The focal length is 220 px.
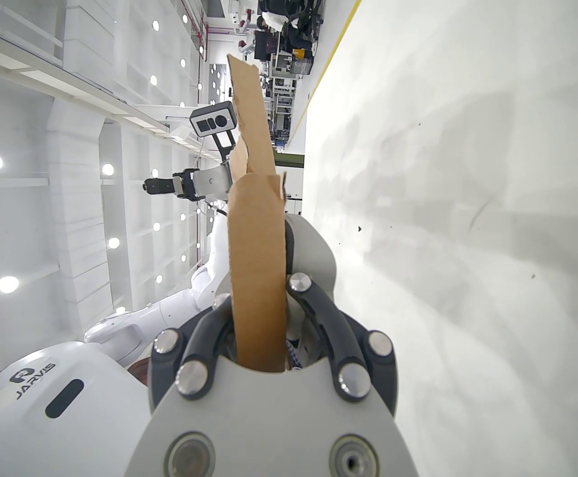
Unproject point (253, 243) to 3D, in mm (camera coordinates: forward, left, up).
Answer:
(78, 11, -5)

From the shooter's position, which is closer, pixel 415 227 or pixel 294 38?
pixel 415 227

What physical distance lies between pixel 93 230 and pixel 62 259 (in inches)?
28.02

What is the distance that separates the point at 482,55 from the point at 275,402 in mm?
203

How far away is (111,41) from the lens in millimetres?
3621

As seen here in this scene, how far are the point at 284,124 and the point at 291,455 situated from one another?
5.29 metres

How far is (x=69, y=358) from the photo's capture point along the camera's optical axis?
350 millimetres

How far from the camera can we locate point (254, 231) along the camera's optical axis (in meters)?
0.08

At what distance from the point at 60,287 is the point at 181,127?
3.96m

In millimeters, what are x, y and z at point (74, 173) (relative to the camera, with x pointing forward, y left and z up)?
(3643, 3752, 978)

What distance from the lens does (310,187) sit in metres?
0.60

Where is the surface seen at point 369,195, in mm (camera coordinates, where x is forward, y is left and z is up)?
(272, -109, 41)

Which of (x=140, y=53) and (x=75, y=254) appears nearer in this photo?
(x=75, y=254)

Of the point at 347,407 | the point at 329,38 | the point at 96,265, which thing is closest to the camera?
the point at 347,407

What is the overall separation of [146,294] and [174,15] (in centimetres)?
687.3

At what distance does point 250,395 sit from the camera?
5.5 cm

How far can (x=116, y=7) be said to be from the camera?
350.3 centimetres

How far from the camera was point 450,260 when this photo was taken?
0.14 m

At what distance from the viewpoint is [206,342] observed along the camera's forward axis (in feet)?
0.22

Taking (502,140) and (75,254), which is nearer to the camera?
(502,140)

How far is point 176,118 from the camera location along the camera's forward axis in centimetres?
456.3

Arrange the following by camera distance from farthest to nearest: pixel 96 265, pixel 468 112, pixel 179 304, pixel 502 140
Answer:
pixel 96 265 → pixel 179 304 → pixel 468 112 → pixel 502 140

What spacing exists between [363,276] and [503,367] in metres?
0.18
